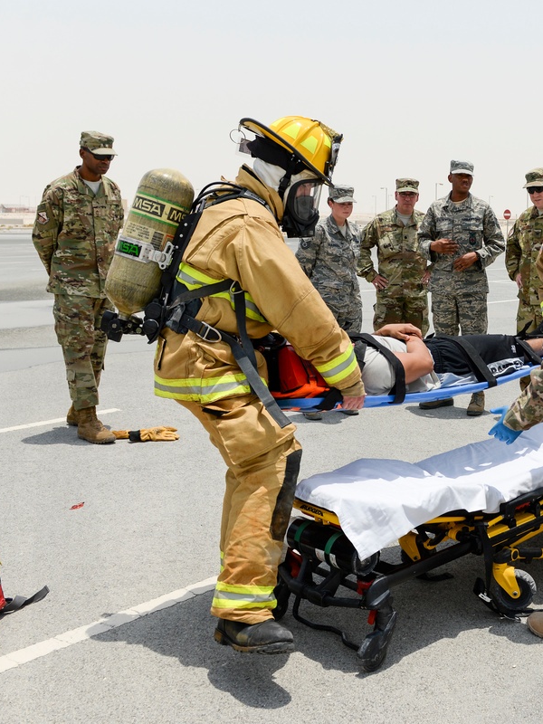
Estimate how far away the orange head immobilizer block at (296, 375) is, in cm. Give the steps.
Edges: (271, 389), (329, 389)
Actual span ≈ 27.1 cm
Span in the image = 329 − 271 = 58 px
Focal length ≈ 840 px
Depth = focal length × actual span ÷ span in the image = 840 × 27.1 ÷ 58 = 392.5 cm
